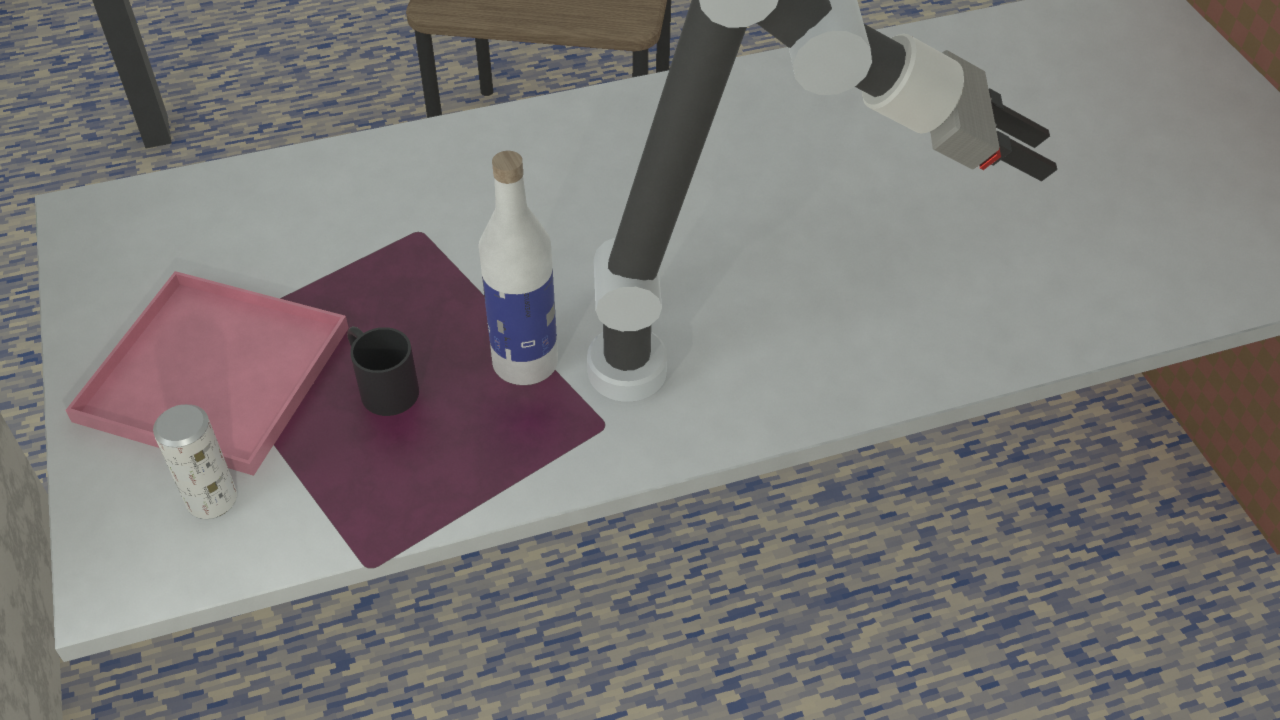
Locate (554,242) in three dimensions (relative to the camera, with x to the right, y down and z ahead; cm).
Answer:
(-10.7, -14.7, 165.3)

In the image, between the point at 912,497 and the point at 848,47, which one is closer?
the point at 848,47

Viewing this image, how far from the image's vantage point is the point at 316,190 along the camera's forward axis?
1.712 meters

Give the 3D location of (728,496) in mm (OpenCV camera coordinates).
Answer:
(145, 224, 2169)

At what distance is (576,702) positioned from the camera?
193.0 cm

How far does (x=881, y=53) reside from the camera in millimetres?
1171

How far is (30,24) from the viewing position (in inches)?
118.06

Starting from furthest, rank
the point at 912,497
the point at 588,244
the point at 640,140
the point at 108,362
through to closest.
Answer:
1. the point at 912,497
2. the point at 640,140
3. the point at 588,244
4. the point at 108,362

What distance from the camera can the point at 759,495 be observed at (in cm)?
217.1

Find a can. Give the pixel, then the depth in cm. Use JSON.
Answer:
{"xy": [195, 461], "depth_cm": 130.4}

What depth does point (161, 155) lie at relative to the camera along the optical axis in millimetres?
2710

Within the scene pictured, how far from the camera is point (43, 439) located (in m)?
2.235

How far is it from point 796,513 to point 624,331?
825mm

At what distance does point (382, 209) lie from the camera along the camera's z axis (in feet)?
5.544

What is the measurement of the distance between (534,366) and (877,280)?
44.2 centimetres

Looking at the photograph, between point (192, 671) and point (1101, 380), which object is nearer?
point (1101, 380)

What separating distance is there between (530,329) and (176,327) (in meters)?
0.442

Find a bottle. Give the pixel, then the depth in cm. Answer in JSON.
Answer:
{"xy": [518, 281], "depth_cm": 137.4}

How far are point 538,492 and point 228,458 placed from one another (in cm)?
33.2
